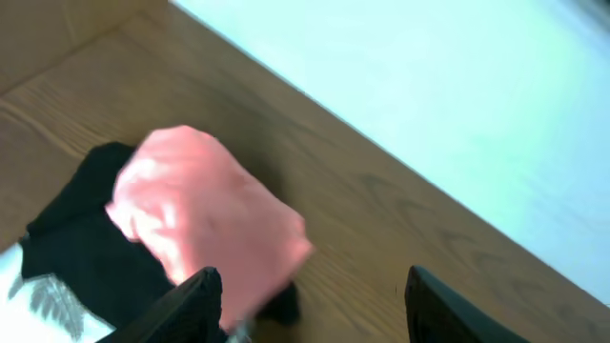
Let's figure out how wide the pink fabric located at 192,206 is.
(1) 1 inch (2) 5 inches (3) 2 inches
2
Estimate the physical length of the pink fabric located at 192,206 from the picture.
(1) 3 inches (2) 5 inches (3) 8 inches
3
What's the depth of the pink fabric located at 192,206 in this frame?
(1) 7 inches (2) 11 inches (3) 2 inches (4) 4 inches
2
